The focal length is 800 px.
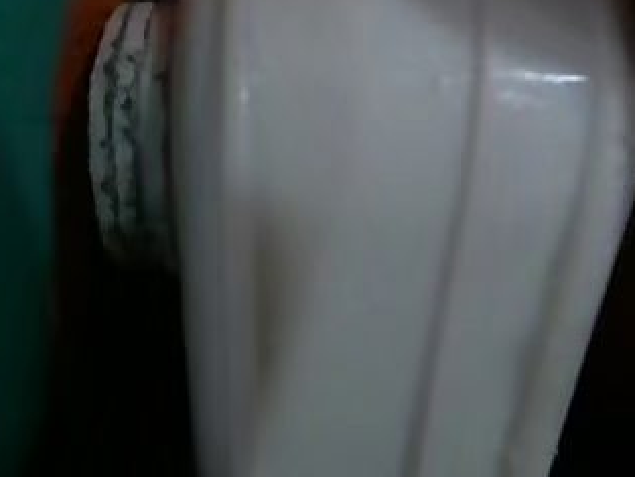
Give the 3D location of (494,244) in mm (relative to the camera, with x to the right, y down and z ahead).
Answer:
(12, 0, 56)

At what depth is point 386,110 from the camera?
0.054m

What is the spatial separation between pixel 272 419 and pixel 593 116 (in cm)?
3.1

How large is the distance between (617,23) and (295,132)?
2.7 cm

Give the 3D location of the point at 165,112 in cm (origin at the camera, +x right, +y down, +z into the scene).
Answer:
(-1.2, -1.0, 6.1)

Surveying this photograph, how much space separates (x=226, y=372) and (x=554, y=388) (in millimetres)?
24

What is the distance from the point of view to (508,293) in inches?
2.21

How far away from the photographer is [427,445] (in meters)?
0.057

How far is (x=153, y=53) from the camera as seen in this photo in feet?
0.201

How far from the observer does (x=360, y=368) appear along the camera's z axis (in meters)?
0.056

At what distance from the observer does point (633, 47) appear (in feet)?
0.204

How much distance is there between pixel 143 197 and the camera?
63 millimetres

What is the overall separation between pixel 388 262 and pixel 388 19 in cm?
1.7

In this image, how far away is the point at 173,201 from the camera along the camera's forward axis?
62mm

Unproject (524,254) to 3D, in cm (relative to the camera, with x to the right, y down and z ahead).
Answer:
(1.4, 0.1, 5.6)

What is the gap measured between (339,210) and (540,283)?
0.015m

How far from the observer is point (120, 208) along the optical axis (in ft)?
0.208
